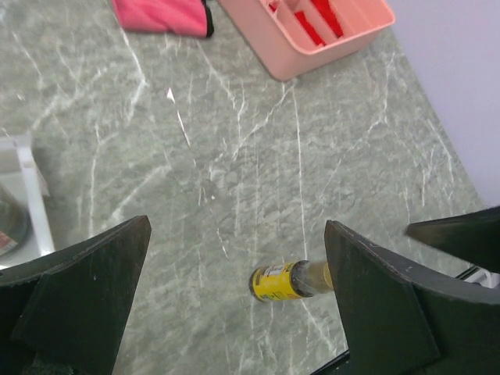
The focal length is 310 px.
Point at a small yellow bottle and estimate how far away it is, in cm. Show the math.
Pixel: (301, 279)
Endpoints: (287, 263), (293, 299)
Apparent size = sqrt((293 - 287)**2 + (299 - 263)**2) = 36 px
Physical size ~ 3.6 cm
Depth = focal length * physical size / apparent size = 310 * 3.6 / 36 = 31.0 cm
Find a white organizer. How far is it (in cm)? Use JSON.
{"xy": [26, 187], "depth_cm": 26.1}
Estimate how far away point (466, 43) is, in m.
0.649
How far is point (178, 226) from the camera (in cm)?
38.0
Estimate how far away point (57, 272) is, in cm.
7.9
